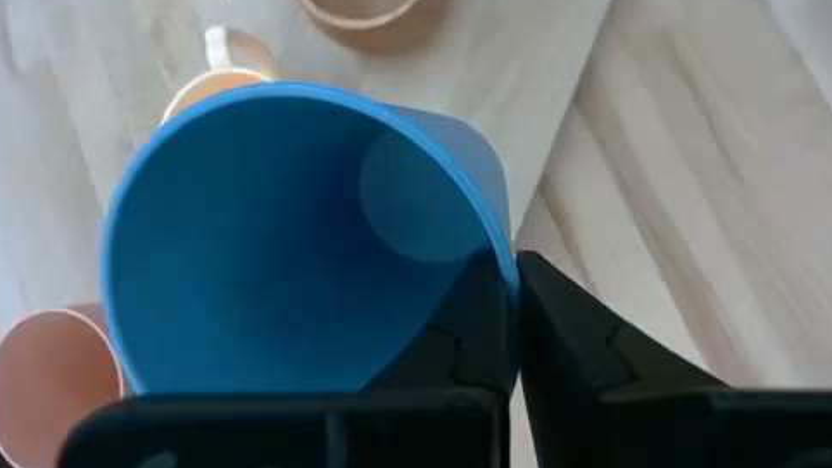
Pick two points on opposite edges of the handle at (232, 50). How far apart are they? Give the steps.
Physical size ≈ 3.5 cm
Endpoints: (206, 46), (271, 56)
Apparent size = √((271 − 206)² + (56 − 46)²) = 66 px
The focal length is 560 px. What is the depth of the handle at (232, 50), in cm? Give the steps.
Distance = focal length × physical size ÷ apparent size = 560 × 3.5 ÷ 66 = 29.7 cm
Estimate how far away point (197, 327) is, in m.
0.118
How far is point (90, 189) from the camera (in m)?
0.456
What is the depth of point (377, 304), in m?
0.162
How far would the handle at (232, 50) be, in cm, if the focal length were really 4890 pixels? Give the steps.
Distance = focal length × physical size ÷ apparent size = 4890 × 3.5 ÷ 66 = 259.3 cm
